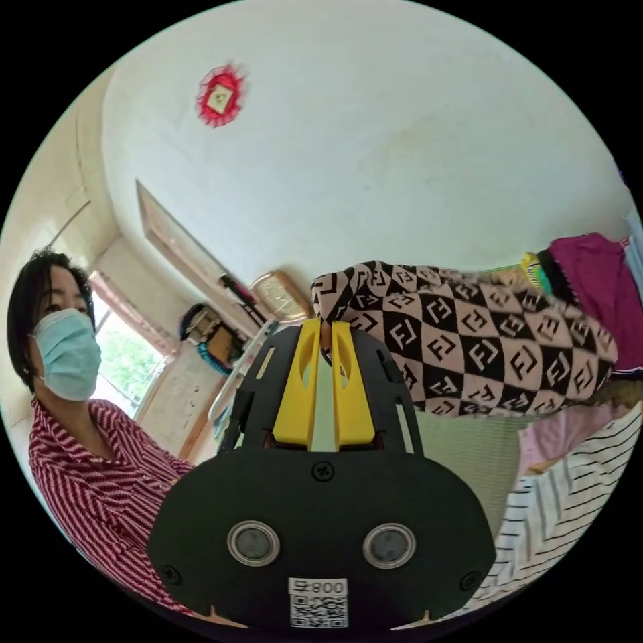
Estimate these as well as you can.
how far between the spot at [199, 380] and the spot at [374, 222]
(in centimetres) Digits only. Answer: 340.3
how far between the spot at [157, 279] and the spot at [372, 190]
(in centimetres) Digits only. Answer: 346.6
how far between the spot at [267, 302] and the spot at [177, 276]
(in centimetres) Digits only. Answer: 178.8
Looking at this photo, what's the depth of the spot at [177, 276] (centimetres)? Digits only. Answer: 203.3
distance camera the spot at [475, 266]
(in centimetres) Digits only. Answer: 54.9
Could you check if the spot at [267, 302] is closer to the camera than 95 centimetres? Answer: No.
